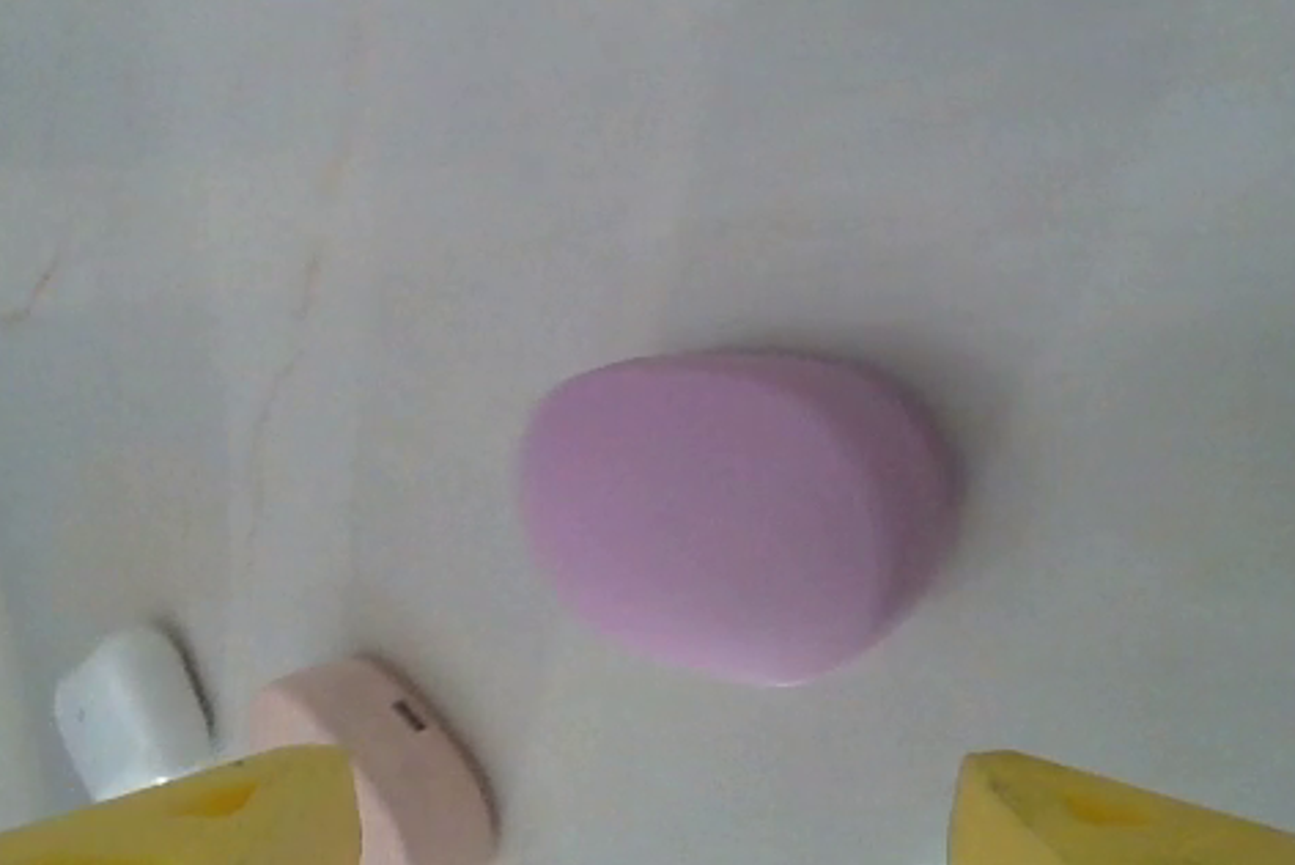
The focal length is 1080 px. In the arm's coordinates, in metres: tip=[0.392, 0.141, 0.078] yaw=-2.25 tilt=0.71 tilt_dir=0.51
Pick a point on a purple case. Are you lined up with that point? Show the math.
Purple case: pixel (742, 509)
Spot straight below the gripper: (872, 649)
Gap right in the image: about -0.018 m
Gap up in the image: about 0.014 m
Image right, in the arm's axes = (cos(yaw), sin(yaw)) = (cos(-2.25), sin(-2.25)) = (-0.628, -0.778)
Image up, in the arm's axes = (-sin(yaw), cos(yaw)) = (0.778, -0.628)
Move = gap right * image right + gap up * image up = -0.018 * (-0.628, -0.778) + 0.014 * (0.778, -0.628) = (0.022, 0.005) m
New position = tip + move = (0.392, 0.141) + (0.022, 0.005) = (0.414, 0.146) m
Length of the move = sqrt(0.022^2 + 0.005^2) = 0.023 m
Lined up (within 0.02 m)? 0.023 >= 0.02, so no
